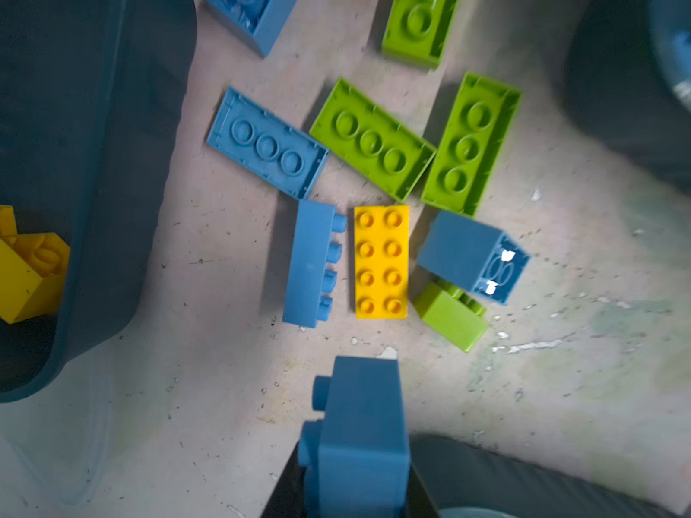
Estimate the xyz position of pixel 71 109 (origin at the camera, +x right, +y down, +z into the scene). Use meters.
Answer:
(-0.167, -0.085, 0.185)

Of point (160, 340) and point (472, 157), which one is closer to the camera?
point (472, 157)

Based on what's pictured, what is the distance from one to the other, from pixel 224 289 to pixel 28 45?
0.574 ft

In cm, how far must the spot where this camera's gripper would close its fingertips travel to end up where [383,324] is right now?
10.3

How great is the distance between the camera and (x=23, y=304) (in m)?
0.17

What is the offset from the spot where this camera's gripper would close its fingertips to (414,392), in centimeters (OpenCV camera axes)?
(4.8, 2.8, 10.3)

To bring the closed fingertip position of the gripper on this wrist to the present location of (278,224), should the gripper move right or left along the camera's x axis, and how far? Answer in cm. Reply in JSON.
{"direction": "left", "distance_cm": 4.2}

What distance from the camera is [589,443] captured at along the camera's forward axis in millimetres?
189

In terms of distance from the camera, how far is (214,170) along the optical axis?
185 mm

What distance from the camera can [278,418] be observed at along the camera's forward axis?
20.4 centimetres

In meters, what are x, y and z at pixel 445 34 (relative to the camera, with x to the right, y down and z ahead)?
(0.050, -0.105, 0.154)

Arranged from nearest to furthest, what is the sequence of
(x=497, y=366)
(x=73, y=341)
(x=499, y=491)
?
1. (x=73, y=341)
2. (x=499, y=491)
3. (x=497, y=366)

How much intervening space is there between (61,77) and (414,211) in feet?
0.74

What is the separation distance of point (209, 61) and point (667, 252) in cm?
28.7

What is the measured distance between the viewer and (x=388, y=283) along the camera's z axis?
0.17 meters

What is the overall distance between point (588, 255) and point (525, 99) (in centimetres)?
9.3

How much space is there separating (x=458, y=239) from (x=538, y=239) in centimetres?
6.0

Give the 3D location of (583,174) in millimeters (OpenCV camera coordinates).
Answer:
(136, -45, 170)

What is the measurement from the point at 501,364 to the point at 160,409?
245 millimetres

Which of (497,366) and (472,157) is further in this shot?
(497,366)

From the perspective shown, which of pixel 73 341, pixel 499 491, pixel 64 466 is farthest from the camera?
pixel 64 466

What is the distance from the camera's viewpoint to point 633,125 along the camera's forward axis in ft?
0.44

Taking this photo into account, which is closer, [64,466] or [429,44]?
[429,44]

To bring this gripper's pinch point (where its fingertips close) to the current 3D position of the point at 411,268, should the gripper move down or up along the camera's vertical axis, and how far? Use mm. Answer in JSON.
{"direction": "up", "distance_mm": 51}

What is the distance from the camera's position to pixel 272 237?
18.8 centimetres

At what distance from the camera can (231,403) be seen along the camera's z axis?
0.673 feet

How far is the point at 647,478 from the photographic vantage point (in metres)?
0.19
